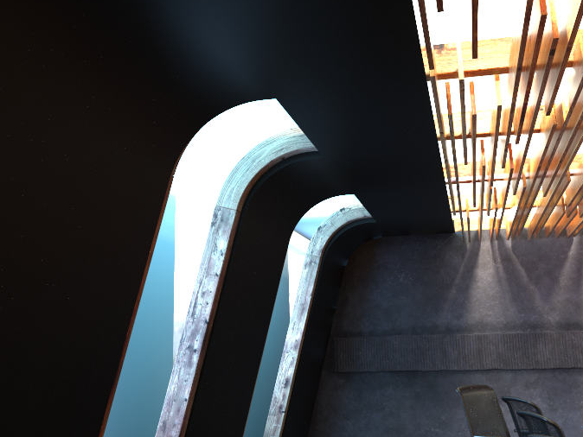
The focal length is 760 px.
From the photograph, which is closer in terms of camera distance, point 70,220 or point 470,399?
point 70,220

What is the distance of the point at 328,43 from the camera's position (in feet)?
11.8

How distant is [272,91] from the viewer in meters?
4.27

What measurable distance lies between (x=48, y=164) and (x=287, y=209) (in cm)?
373

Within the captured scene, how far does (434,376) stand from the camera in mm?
10068

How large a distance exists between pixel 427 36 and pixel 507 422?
7646 mm

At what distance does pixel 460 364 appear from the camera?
9.99m

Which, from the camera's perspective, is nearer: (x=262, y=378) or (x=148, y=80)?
(x=148, y=80)

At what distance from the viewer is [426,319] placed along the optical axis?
33.5 feet

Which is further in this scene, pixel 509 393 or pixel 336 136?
pixel 509 393

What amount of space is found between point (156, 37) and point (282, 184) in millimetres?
2947

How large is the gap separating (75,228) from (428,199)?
15.5ft

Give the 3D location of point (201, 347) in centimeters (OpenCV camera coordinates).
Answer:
(-66, 94, 569)

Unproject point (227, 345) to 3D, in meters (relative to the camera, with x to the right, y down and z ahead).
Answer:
(-0.51, 1.00, 6.19)

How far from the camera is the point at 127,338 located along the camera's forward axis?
4.44 m

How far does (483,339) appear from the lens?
32.7 feet

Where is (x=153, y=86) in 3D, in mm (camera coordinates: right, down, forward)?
(-692, -660, 3761)

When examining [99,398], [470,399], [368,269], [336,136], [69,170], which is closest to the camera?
[69,170]

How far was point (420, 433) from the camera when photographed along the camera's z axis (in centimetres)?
1000

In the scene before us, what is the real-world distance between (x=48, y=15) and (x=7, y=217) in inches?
32.6

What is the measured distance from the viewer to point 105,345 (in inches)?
163

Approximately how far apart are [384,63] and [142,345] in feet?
13.1

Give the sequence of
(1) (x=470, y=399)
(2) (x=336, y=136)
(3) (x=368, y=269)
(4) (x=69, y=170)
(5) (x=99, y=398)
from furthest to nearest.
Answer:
(3) (x=368, y=269), (1) (x=470, y=399), (2) (x=336, y=136), (5) (x=99, y=398), (4) (x=69, y=170)
